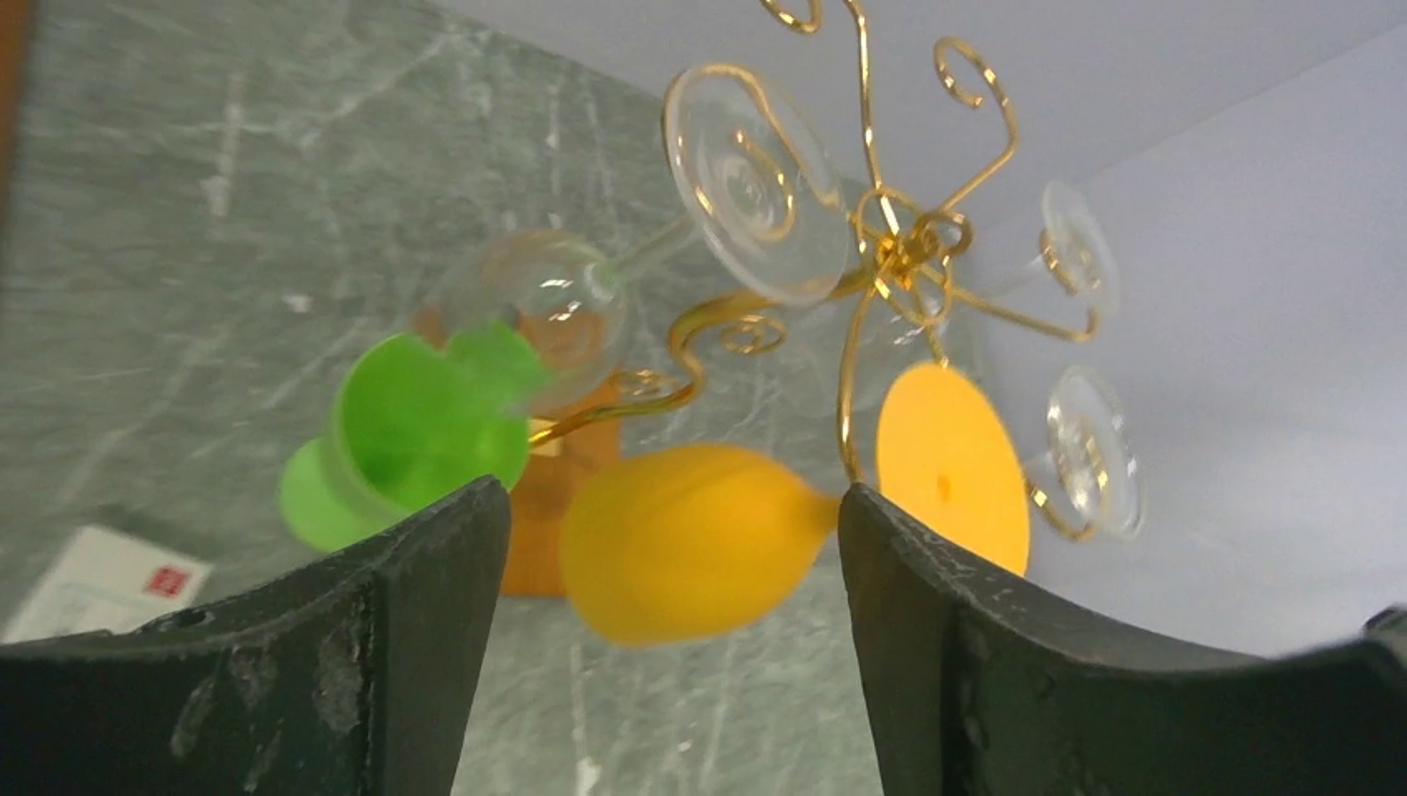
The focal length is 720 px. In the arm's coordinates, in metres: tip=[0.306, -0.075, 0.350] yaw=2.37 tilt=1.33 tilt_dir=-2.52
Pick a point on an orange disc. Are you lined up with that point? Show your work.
Orange disc: pixel (944, 451)
Where the gripper would land, going straight down: (339, 610)
Gap right in the image ≈ 0.094 m
Gap up in the image ≈ 0.026 m
Image right, in the arm's axes = (cos(yaw), sin(yaw)) = (cos(2.37), sin(2.37)) = (-0.717, 0.697)
Image up, in the arm's axes = (-sin(yaw), cos(yaw)) = (-0.697, -0.717)
Move = gap right × image right + gap up × image up = 0.094 × (-0.717, 0.697) + 0.026 × (-0.697, -0.717) = (-0.086, 0.047) m
New position = tip + move = (0.306, -0.075) + (-0.086, 0.047) = (0.220, -0.028) m
Length of the move = √((-0.086)² + 0.047²) = 0.098 m
Lined up (within 0.02 m)? 0.098 ≥ 0.02, so no
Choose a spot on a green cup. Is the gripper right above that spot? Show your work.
Green cup: pixel (427, 423)
Where the gripper would land, going straight down: (339, 610)
Gap right in the image ≈ -0.005 m, after correcting for the viewing angle (in raw pixels, the point is right of the landing spot)
Gap up in the image ≈ 0.067 m
Image right, in the arm's axes = (cos(yaw), sin(yaw)) = (cos(2.37), sin(2.37)) = (-0.717, 0.697)
Image up, in the arm's axes = (-sin(yaw), cos(yaw)) = (-0.697, -0.717)
Move = gap right × image right + gap up × image up = -0.005 × (-0.717, 0.697) + 0.067 × (-0.697, -0.717) = (-0.043, -0.052) m
New position = tip + move = (0.306, -0.075) + (-0.043, -0.052) = (0.263, -0.127) m
Length of the move = √((-0.043)² + (-0.052)²) = 0.067 m
Lined up (within 0.02 m)? 0.067 ≥ 0.02, so no
